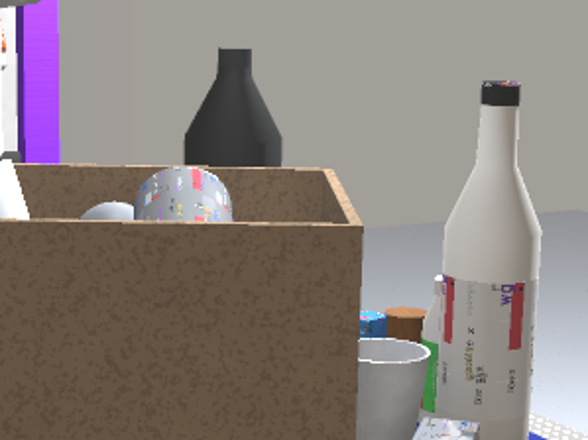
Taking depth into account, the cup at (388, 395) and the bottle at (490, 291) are 116 mm apart.
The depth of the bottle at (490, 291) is 1110 mm.
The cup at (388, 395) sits 1132 mm from the camera.
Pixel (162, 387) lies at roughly 962 mm from the camera.
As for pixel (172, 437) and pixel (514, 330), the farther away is pixel (514, 330).
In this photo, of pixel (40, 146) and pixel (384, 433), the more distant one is pixel (40, 146).
